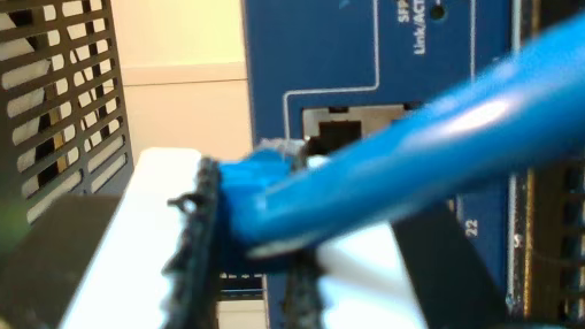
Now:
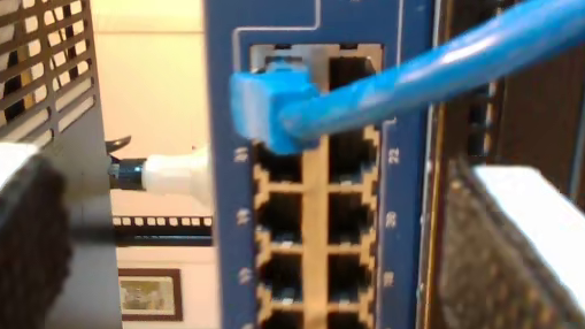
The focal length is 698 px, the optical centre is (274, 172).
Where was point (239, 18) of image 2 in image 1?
[288, 82]
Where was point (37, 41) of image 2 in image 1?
[68, 103]
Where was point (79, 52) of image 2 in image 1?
[110, 110]
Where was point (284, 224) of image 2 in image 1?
hidden
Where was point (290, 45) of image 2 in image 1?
[346, 108]
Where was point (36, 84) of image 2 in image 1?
[68, 147]
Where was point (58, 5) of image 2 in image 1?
[87, 65]
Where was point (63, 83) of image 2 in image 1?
[95, 143]
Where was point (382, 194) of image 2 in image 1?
hidden
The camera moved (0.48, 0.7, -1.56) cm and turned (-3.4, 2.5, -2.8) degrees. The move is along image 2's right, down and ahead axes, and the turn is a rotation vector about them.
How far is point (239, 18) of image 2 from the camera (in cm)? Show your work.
Match in image 1: (288, 82)
Lens distortion: small
Without the rotation = (288, 82) rotated by (3.4, -2.5, 2.8) degrees = (263, 40)
Disparity in x = 263 - 239 = 24 px
Pixels from centre = 263 - 274 = -11 px
Depth = (focal length * move right - pixels from centre * move ahead) / disparity = (698 * 0.48 - (-11) * (-1.56)) / 24 = (335.04 - 17.16) / 24 = 317.88 / 24 = 13.2 cm
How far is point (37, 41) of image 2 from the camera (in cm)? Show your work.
Match in image 1: (68, 103)
Lens distortion: small
Without the rotation = (68, 103) rotated by (3.4, -2.5, 2.8) degrees = (37, 49)
Disparity in y = 49 - 41 = 8 px, too small to triangulate
Estimated depth ≈ 42.6 cm
